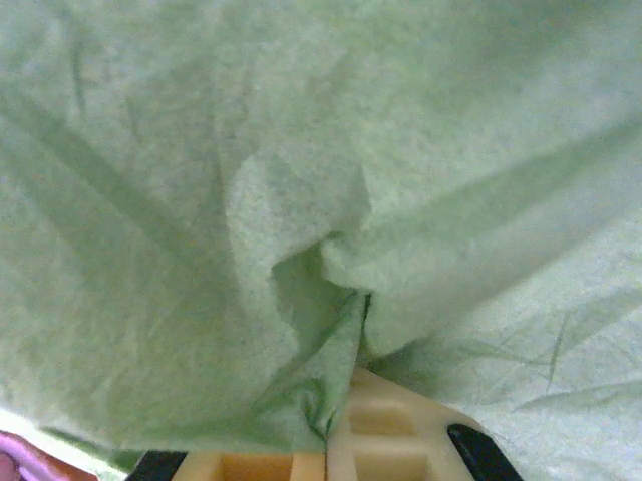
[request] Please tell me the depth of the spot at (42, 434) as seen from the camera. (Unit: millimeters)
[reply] It's about 107 millimeters away.
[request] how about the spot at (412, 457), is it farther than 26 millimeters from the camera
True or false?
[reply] true
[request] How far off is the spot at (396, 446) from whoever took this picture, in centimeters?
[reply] Maybe 5.8 centimeters.
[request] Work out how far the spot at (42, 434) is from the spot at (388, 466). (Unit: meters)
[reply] About 0.101 meters apart.
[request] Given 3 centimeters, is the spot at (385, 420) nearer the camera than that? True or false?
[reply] false
